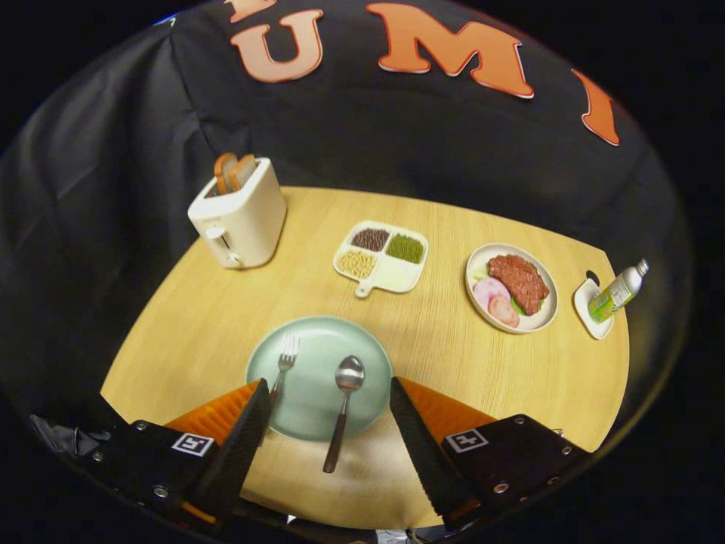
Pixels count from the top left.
(1) What depth would a depth sensor at the camera report for the point at (498, 156)? (Unit: centimeters) Answer in a sentence.
Solution: It's roughly 49.8 cm from the lens.
(2) Find the distance between the point at (509, 197) and the camera. (Unit: centimeters) Tell me briefly.
Solution: Roughly 58.3 cm.
(3) Quick sanity check: the point at (145, 409) more than 17 cm out from the camera?
Solution: Yes.
